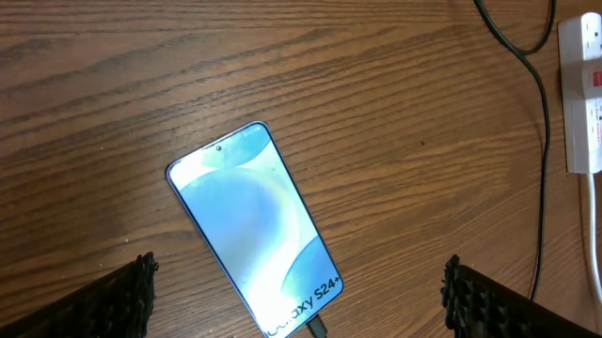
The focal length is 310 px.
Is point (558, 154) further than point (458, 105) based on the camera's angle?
Yes

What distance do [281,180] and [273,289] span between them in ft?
0.270

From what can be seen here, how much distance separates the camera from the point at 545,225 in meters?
0.404

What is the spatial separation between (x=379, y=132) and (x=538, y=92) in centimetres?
26.1

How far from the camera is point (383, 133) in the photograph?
27.6 centimetres

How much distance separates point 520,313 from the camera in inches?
2.53

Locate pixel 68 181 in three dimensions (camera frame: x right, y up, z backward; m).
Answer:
(-0.137, -0.007, -0.177)

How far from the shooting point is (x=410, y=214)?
296 mm

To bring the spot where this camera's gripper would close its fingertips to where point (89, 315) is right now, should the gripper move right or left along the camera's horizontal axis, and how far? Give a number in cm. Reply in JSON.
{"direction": "left", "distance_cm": 4.7}

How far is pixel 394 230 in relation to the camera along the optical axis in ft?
0.947

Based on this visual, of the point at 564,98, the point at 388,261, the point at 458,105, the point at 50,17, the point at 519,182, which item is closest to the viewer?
the point at 50,17

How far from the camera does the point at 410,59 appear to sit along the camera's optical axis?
0.286m

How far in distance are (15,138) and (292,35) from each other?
0.185 meters

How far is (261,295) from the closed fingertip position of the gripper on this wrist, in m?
0.146

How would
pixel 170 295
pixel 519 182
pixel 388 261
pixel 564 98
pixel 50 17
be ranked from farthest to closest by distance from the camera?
1. pixel 564 98
2. pixel 519 182
3. pixel 388 261
4. pixel 170 295
5. pixel 50 17

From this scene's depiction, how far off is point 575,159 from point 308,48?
412 mm

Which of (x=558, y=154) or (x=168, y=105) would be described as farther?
(x=558, y=154)

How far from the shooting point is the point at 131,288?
0.084 metres

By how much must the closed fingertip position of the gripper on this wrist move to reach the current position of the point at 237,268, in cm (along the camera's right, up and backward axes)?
(-4.5, -3.6, -12.1)

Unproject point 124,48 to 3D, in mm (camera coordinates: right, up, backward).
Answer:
(-109, 75, -186)

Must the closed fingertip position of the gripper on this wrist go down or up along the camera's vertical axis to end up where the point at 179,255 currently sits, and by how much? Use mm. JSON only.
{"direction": "down", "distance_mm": 25}

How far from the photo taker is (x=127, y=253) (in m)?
0.192

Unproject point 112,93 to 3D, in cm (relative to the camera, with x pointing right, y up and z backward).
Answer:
(-11.5, 4.6, -18.5)

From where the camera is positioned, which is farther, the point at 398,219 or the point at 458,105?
the point at 458,105

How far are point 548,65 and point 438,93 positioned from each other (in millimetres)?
207

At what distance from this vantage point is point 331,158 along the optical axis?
0.254 metres

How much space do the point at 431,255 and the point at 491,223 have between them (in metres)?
0.101
